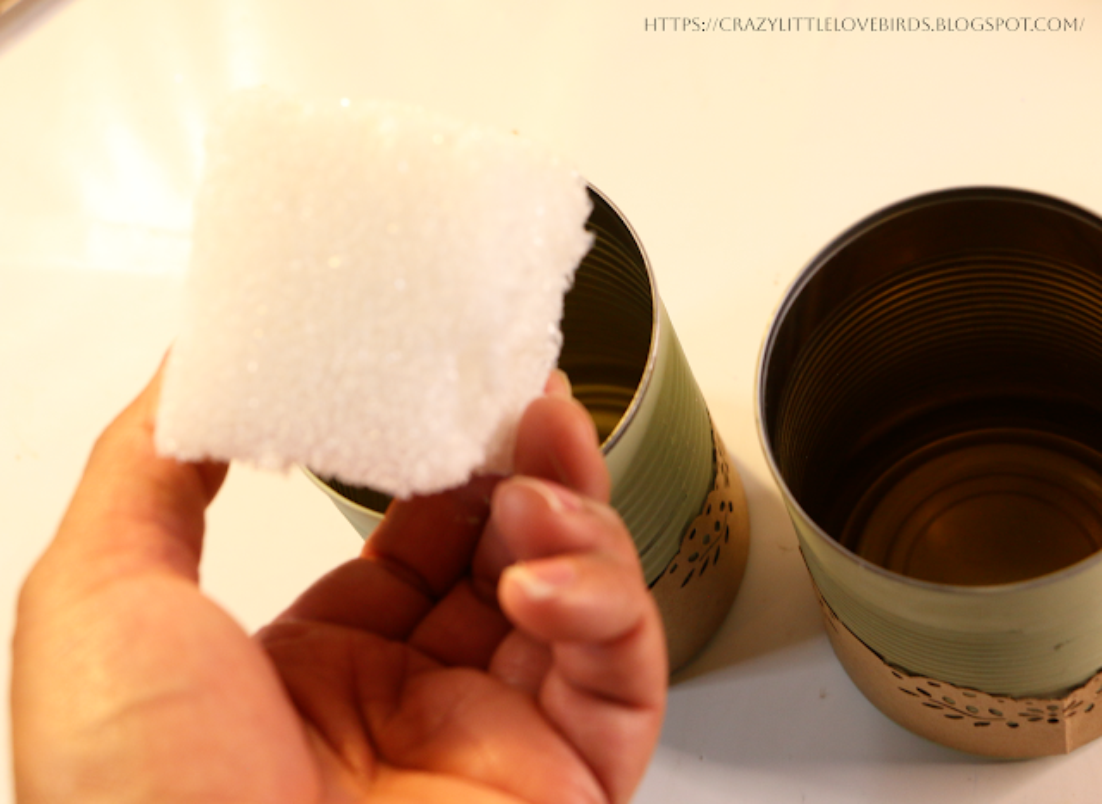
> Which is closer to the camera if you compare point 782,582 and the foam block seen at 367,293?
The foam block seen at 367,293, it seems.
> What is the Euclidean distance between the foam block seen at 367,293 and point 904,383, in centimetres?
roughly 15 centimeters
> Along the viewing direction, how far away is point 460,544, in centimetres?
The camera is 30 centimeters from point 460,544.
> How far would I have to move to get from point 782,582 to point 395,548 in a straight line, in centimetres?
That's roughly 10 centimeters.
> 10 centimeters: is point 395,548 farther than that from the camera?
Yes
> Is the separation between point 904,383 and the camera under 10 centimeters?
No
